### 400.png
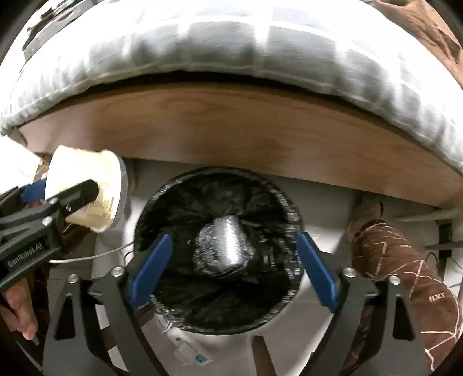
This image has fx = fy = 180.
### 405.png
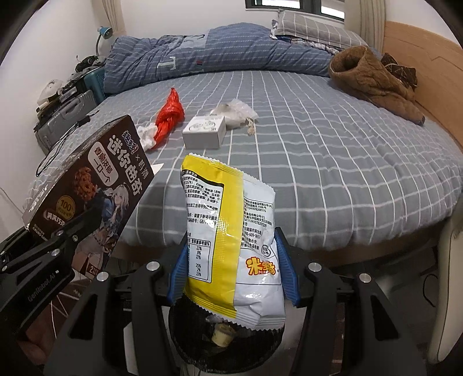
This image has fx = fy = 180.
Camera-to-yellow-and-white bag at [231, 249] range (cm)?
8.9

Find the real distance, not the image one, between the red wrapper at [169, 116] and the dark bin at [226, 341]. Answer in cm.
68.8

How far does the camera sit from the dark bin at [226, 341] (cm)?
42.7

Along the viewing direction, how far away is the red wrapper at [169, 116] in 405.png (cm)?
37.5

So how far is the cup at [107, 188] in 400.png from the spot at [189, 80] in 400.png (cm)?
12.2

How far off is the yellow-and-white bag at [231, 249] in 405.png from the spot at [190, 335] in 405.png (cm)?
48.0

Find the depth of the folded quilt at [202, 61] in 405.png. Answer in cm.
79.2

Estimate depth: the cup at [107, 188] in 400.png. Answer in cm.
12.7

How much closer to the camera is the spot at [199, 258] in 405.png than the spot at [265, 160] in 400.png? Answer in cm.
16.2

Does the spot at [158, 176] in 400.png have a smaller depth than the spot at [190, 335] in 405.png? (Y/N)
N.

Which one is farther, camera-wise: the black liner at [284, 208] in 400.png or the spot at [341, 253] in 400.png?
spot at [341, 253] in 400.png

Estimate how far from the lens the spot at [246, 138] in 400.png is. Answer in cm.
20.6

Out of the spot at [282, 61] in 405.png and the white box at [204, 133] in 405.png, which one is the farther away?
spot at [282, 61] in 405.png

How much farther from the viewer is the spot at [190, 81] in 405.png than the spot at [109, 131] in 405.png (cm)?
63.8

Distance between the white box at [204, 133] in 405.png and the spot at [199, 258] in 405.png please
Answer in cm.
26.5

